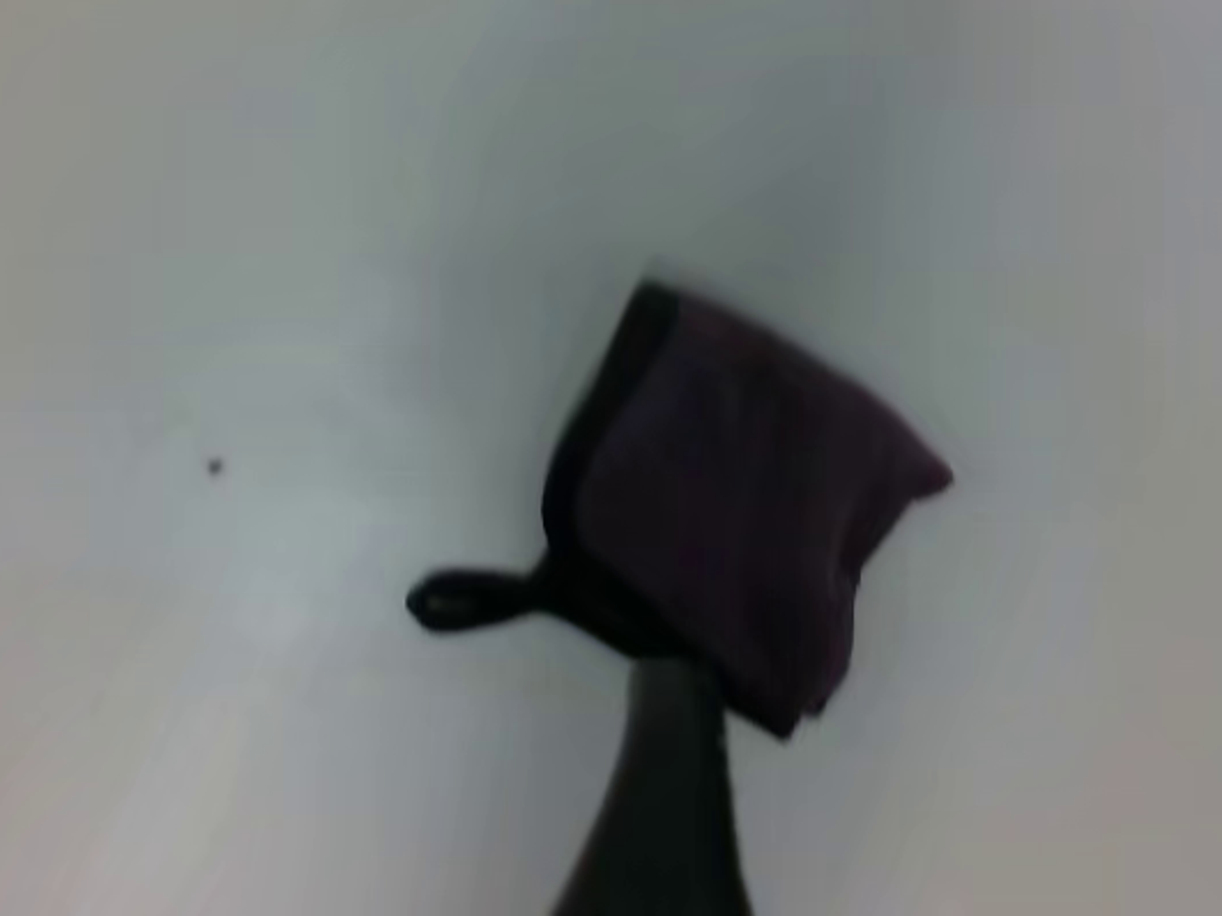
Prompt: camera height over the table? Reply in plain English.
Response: The lens's height over the table is 42.4 centimetres.

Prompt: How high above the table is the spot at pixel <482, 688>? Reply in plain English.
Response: The spot at pixel <482, 688> is 0.0 centimetres above the table.

